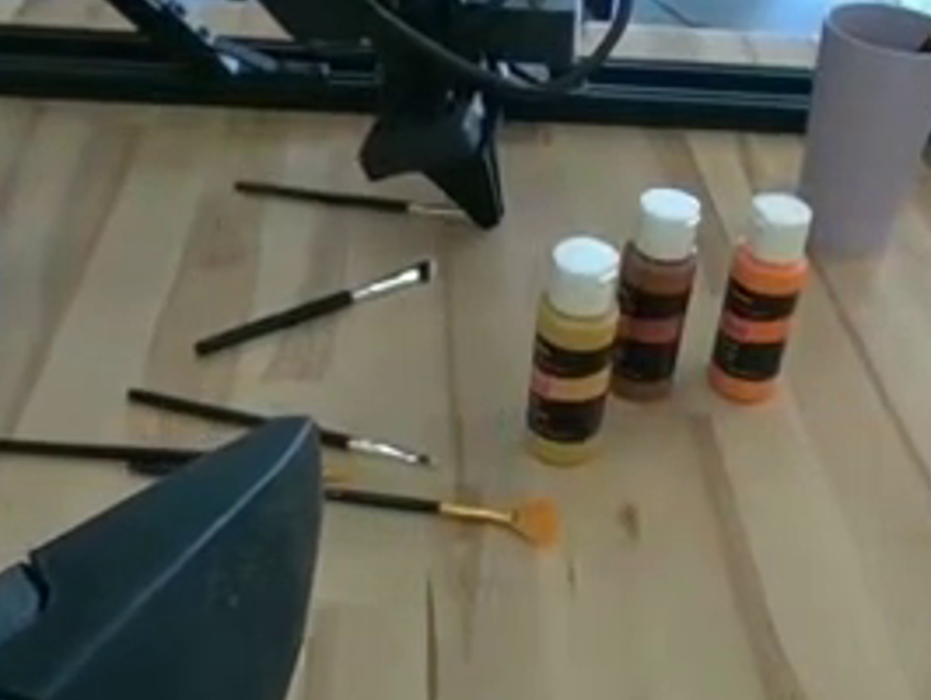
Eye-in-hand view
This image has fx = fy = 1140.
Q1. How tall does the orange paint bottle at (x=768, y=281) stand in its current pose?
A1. 96 mm

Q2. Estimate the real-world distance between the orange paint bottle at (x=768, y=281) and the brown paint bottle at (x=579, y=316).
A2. 102 mm

